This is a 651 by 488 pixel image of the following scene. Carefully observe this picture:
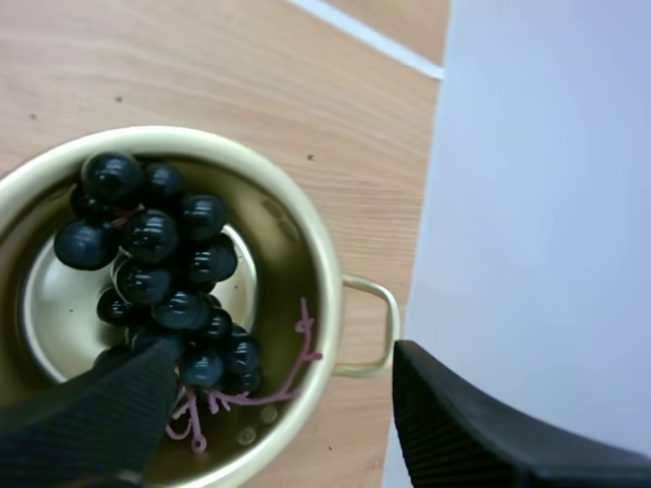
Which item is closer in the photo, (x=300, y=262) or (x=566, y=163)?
(x=300, y=262)

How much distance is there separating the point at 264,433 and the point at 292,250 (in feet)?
0.30

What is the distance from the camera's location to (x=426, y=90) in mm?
340

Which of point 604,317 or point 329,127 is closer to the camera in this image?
point 604,317

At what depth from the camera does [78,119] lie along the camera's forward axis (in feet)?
0.66

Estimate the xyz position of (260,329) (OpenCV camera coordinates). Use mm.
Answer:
(-42, 51, 245)

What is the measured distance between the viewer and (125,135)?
151 mm

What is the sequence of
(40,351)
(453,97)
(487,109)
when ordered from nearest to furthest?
1. (40,351)
2. (487,109)
3. (453,97)

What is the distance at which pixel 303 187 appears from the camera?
278 mm

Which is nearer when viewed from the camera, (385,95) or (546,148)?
(546,148)

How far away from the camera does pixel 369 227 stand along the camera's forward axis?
1.025 feet

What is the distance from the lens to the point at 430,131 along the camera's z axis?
1.132 feet

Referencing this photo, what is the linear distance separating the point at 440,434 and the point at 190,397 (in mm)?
158

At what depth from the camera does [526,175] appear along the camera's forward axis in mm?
267

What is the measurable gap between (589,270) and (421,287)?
0.420 feet

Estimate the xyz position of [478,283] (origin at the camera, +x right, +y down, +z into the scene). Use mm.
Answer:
(109, 25, 284)

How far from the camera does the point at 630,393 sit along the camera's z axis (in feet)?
0.65

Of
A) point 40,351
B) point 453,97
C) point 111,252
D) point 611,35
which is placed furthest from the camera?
point 453,97

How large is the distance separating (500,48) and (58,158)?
0.31 m

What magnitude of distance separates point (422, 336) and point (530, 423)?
25.8 cm

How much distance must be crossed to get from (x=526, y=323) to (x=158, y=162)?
231 mm

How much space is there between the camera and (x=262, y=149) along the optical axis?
0.26 m

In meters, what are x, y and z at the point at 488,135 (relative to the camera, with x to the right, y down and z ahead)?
(0.122, -0.085, 0.298)
